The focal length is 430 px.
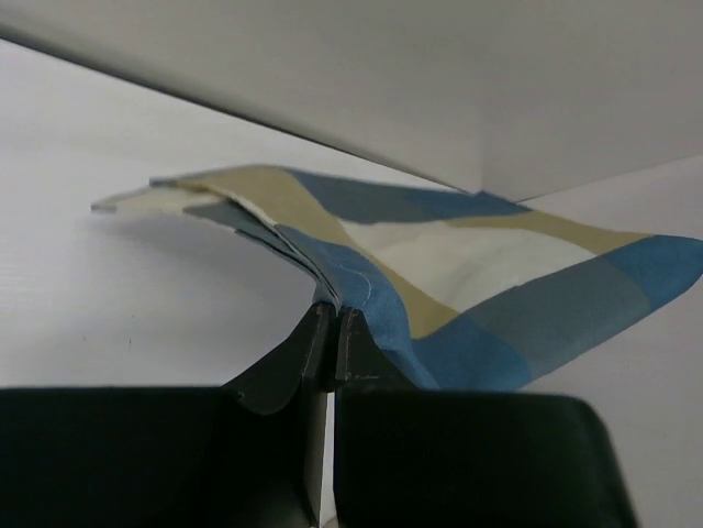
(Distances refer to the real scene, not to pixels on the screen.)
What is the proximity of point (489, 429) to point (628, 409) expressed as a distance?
3.129 ft

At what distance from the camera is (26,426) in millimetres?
33

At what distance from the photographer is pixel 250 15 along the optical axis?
1.428 ft

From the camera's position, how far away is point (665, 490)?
0.746 metres

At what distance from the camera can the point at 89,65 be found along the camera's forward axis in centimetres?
51.1

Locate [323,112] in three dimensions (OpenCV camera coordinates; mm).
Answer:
(-41, -225, 624)

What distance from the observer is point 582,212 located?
35.60 inches

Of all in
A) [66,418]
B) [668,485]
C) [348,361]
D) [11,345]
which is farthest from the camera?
[668,485]

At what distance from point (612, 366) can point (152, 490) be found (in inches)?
38.16

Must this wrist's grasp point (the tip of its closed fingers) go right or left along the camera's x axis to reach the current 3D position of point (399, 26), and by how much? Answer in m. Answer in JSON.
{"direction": "right", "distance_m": 0.056}

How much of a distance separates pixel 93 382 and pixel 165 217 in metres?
0.201

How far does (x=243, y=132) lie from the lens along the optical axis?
2.035ft

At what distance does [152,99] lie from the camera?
21.33 inches

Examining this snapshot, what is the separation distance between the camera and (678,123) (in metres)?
0.654

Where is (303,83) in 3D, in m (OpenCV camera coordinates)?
(-0.061, -0.237, 0.550)

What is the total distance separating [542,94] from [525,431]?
0.641 metres

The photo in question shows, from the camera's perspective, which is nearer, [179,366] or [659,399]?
[179,366]

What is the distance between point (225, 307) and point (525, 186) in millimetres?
688

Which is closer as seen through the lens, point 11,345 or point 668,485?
point 11,345

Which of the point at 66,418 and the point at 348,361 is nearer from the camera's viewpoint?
the point at 66,418

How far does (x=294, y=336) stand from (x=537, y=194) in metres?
0.977

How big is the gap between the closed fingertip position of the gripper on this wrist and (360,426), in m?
0.116

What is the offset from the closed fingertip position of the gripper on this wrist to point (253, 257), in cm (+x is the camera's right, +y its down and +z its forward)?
(-12.8, -3.0, 44.1)

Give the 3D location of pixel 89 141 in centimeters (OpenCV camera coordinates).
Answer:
(-29.8, -14.4, 48.5)

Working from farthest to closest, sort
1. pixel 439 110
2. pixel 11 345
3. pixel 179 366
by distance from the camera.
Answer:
pixel 439 110 > pixel 179 366 > pixel 11 345

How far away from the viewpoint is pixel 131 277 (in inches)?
19.16

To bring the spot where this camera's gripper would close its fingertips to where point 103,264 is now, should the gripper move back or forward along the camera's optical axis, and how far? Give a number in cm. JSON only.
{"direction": "forward", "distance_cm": 32.2}
